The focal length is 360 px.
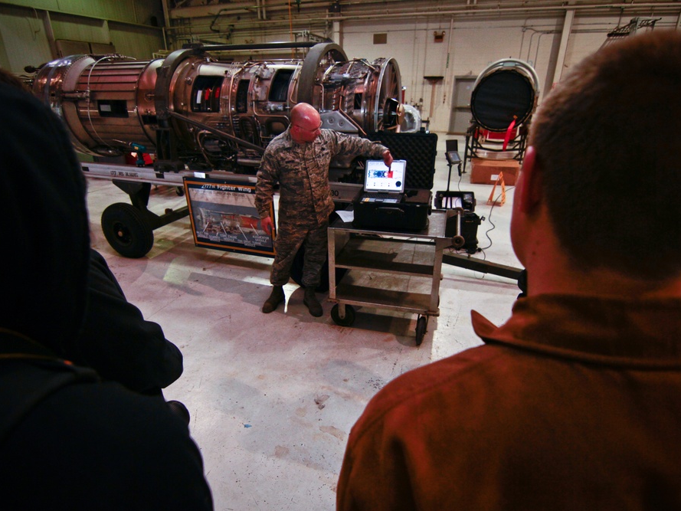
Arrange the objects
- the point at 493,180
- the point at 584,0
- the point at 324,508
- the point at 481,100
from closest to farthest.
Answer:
1. the point at 324,508
2. the point at 481,100
3. the point at 493,180
4. the point at 584,0

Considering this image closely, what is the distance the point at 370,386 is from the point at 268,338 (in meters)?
0.88

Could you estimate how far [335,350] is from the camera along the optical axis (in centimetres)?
258

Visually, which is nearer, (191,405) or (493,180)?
(191,405)

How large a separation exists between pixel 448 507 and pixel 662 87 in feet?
1.87

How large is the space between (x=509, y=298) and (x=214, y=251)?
3151mm

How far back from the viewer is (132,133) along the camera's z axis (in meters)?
3.91

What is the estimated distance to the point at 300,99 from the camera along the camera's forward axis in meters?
3.17

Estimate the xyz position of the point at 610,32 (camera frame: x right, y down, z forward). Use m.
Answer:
(6.80, -5.60, 9.00)

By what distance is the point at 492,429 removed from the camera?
1.48 feet

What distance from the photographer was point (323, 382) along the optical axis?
2292 mm

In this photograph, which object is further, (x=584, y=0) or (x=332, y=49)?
(x=584, y=0)

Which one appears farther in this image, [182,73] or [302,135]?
[182,73]

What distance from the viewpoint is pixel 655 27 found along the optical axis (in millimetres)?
9045

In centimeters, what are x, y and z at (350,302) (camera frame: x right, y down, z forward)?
(7, 36, 270)

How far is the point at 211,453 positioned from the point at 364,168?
6.86 ft

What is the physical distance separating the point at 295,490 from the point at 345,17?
40.3 ft

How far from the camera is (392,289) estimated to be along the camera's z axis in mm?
3300

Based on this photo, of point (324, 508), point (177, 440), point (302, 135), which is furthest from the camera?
point (302, 135)

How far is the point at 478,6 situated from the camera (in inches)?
390

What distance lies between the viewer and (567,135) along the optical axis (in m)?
0.47

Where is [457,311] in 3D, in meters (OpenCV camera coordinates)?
(0.99, 0.47, 3.03)

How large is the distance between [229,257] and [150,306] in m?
1.10
